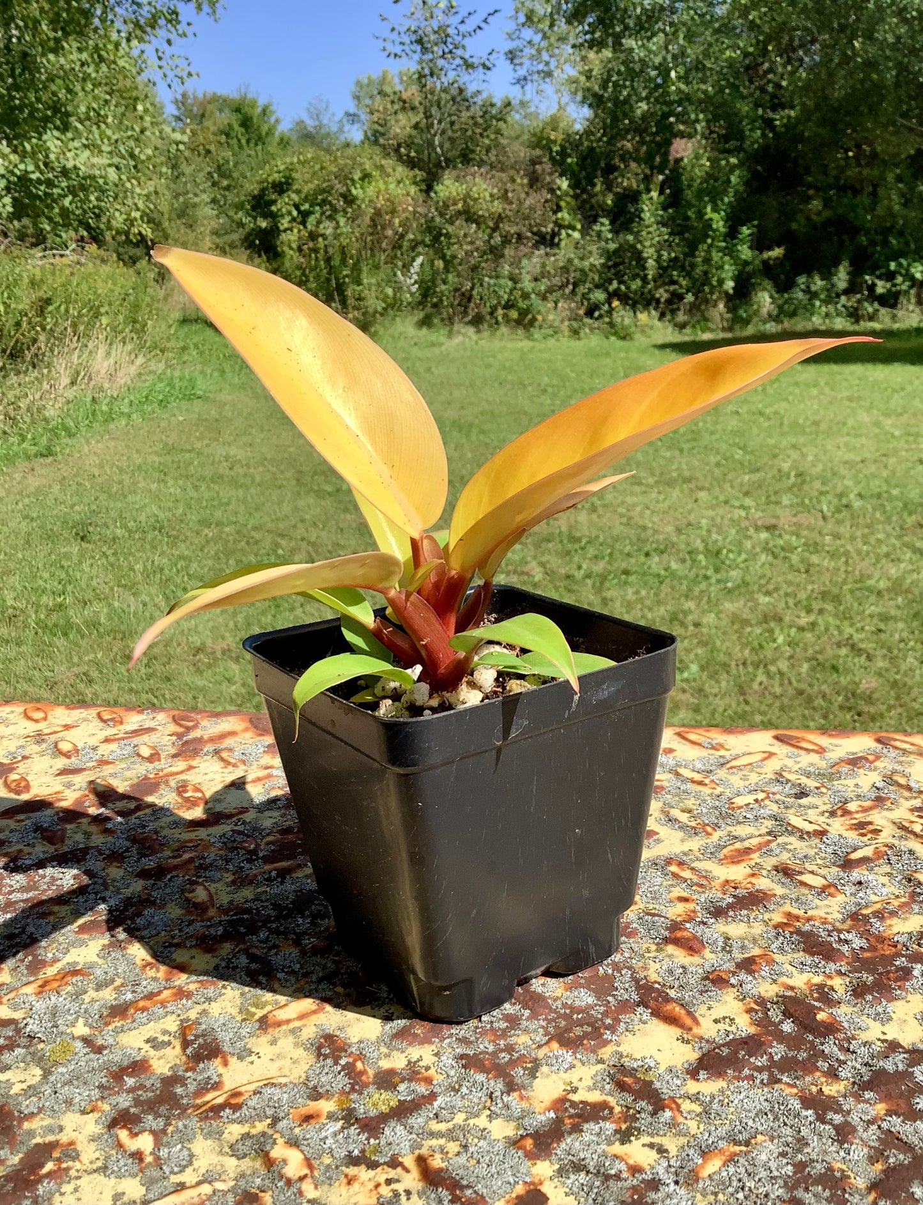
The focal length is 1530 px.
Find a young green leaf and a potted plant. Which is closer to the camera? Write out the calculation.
Young green leaf: pixel (281, 586), depth ~ 41.9 cm
Potted plant: pixel (458, 663), depth ~ 47.9 cm
Depths: 41.9 < 47.9
Closer to the camera: young green leaf
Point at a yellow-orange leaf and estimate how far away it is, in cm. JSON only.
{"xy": [604, 437], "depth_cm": 45.0}
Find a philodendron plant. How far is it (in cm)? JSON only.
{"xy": [417, 483], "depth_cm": 46.9}
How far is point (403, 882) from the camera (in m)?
0.465
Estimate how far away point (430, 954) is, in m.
0.470
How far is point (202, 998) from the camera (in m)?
0.499
